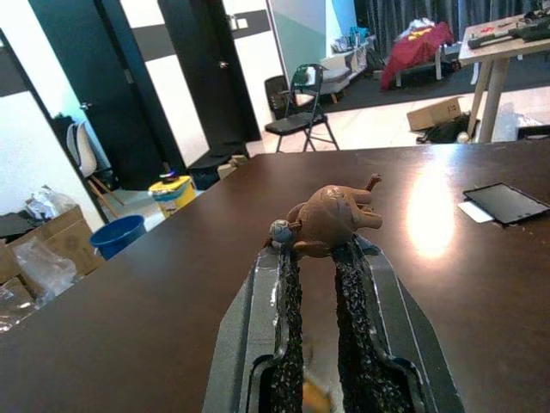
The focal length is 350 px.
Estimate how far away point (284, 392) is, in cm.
6.5
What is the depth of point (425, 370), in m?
0.06
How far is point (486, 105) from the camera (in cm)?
134.5
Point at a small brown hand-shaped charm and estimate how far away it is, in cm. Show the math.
Pixel: (323, 223)
Edges: (284, 243), (372, 196)
Span in the image = √((372 - 284)² + (243 - 196)²) = 100 px
True span ≈ 2.9 cm
Depth = focal length × true span / span in the image = 350 × 2.9 / 100 = 10.2 cm
